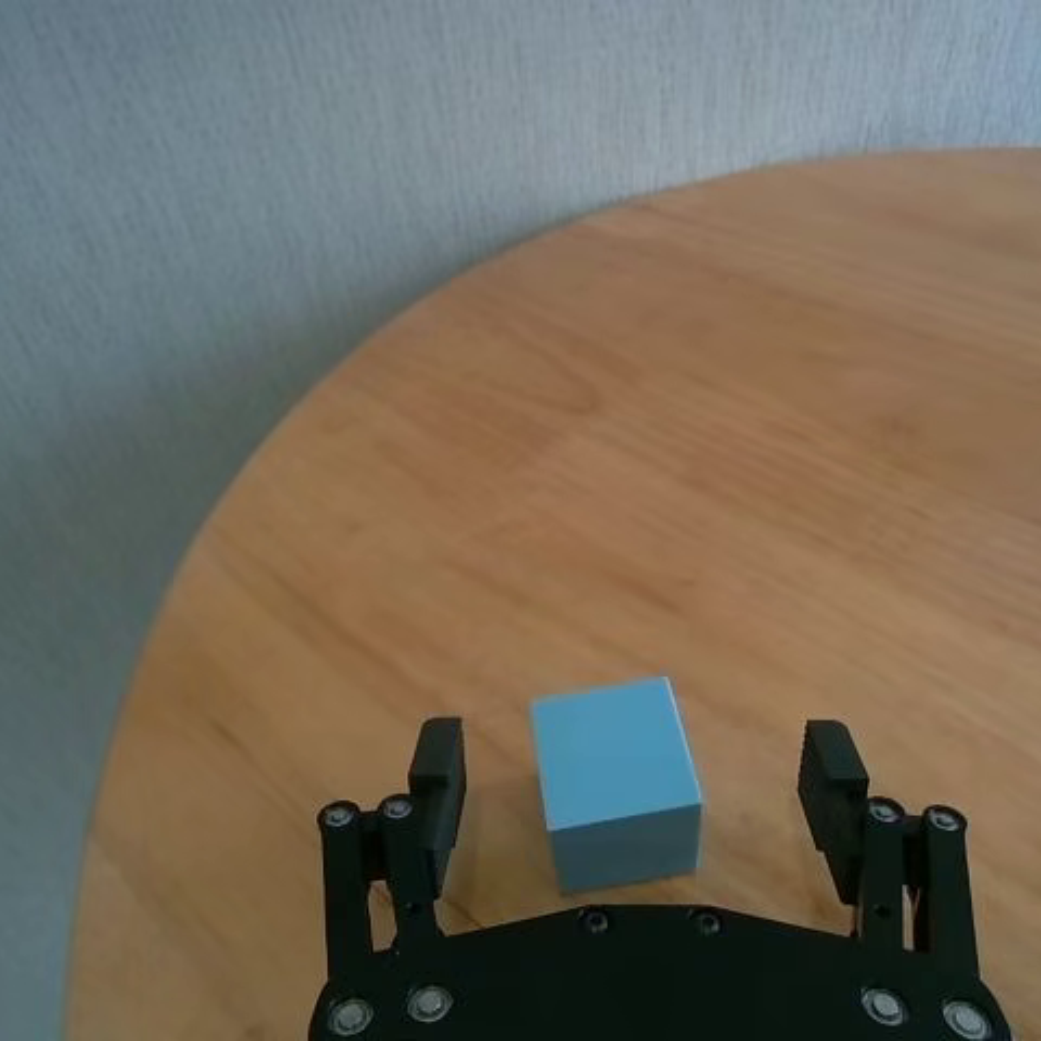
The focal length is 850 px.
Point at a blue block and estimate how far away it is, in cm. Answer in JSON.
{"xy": [621, 792], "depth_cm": 16.2}
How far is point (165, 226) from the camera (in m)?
0.357
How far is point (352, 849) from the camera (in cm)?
14.1
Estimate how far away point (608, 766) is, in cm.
16.6
